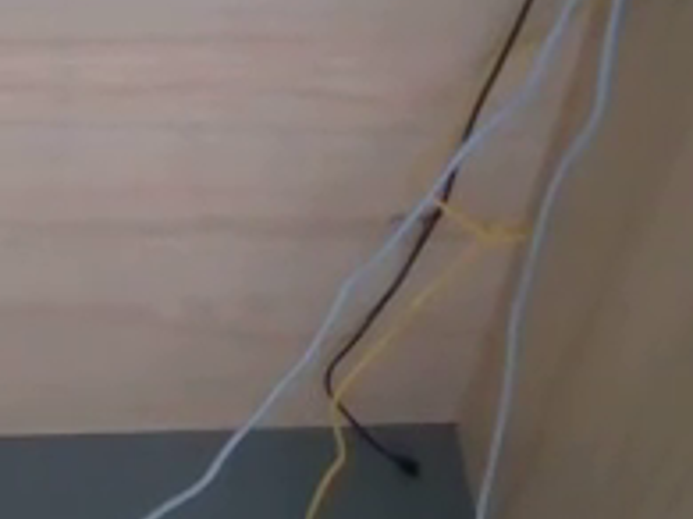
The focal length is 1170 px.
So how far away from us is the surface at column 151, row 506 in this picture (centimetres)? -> 112.5 cm
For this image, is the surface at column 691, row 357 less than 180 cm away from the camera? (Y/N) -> Y
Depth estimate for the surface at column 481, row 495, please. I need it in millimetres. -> 1162 mm
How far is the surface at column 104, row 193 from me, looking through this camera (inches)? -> 37.3 in
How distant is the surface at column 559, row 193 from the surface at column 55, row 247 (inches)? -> 16.5 in
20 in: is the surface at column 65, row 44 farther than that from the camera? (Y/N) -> Y
